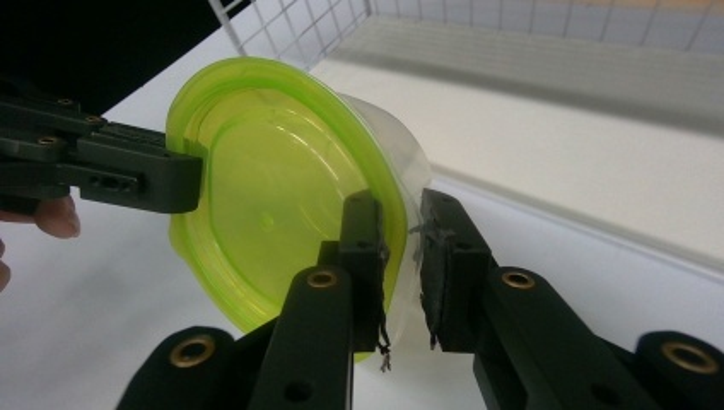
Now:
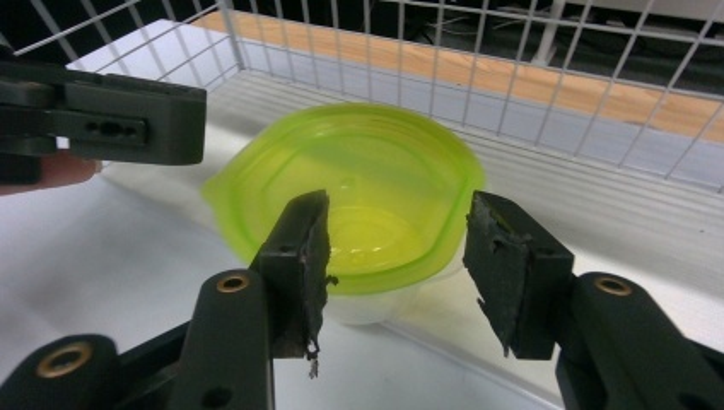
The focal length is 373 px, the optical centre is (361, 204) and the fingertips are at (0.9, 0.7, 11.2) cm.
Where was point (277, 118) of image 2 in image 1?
[410, 53]
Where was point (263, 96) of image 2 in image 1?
[394, 36]
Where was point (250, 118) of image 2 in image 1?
[387, 55]
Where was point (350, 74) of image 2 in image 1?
[480, 4]
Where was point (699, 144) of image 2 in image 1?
out of view
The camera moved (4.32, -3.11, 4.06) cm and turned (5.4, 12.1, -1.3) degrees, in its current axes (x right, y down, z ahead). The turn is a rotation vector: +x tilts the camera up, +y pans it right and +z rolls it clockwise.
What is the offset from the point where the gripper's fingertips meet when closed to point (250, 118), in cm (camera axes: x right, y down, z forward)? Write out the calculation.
Same point in image 1: (387, 55)
Lens distortion: small
Corrected for the turn = (387, 55) rotated by (-5.4, -12.1, 1.3) degrees = (311, 93)
Parallax in x = 311 - 250 = 61 px
Pixels from centre = 311 - 361 = -50 px
Depth = (focal length * move right - pixels from centre * move ahead) / parallax = (373 * 4.32 - (-50) * 4.06) / 61 = (1611.36 - (-203)) / 61 = 1814.36 / 61 = 29.7 cm
Right of the camera = (x - centre x) * depth / focal length = (250 - 361) * 29.7 / 373 = -8.8 cm
Down from the camera = (y - centre y) * depth / focal length = (118 - 204) * 29.7 / 373 = -6.8 cm
Offset = (right, down, depth) - fingertips = (-8.8, -6.8, 29.7) - (0.9, 0.7, 11.2) = (-9.7, -7.5, 18.5) cm
Between the fingers? no
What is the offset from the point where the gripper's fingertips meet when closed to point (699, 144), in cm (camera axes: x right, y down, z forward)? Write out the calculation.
Same point in image 1: out of view, so can't triangulate
Estimated depth: about 24.1 cm
Right of the camera: about 22.1 cm
Down from the camera: about -3.9 cm
Offset = (right, down, depth) - fingertips = (22.1, -3.9, 24.1) - (0.9, 0.7, 11.2) = (21.2, -4.6, 12.9) cm
Between the fingers? no
